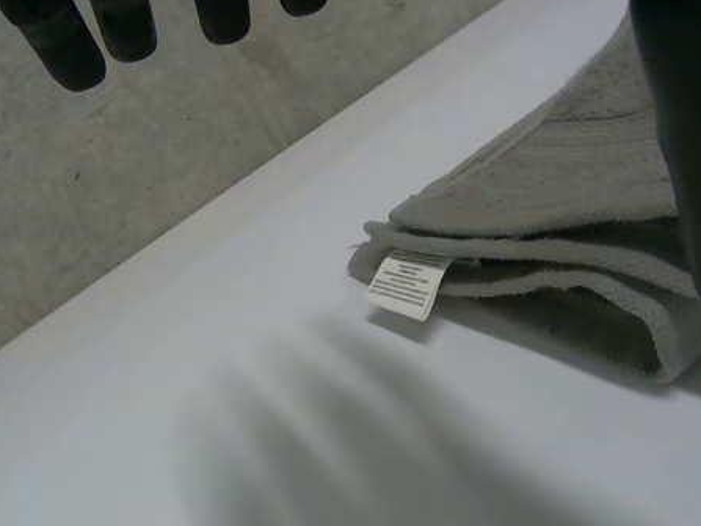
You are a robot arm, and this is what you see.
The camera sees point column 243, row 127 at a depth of 68 cm.
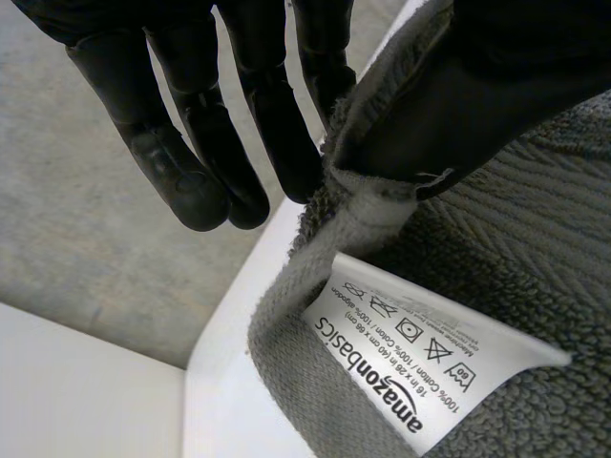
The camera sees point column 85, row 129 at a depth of 43 cm.
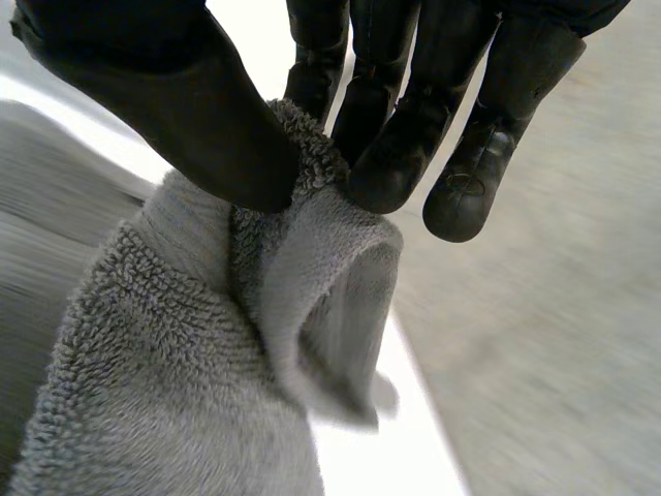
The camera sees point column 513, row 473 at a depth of 51 cm.
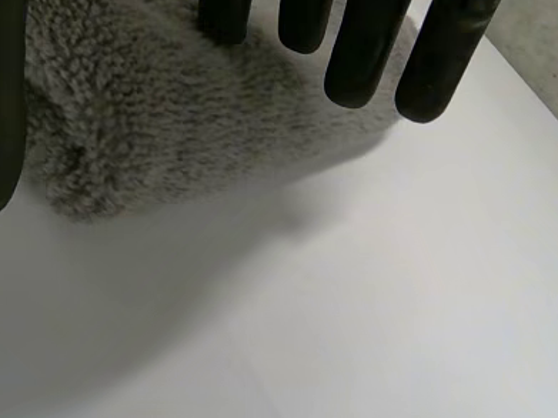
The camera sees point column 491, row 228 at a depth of 28 cm.
